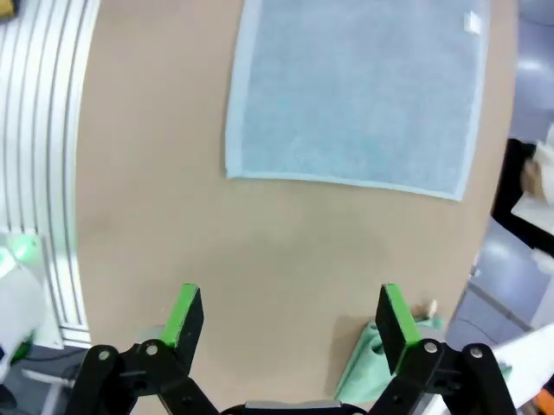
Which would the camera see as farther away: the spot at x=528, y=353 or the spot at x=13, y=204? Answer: the spot at x=528, y=353
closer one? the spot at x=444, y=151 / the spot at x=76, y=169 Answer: the spot at x=76, y=169
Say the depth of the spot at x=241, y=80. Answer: around 29.6 centimetres
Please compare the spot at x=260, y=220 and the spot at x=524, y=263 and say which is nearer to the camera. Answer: the spot at x=260, y=220
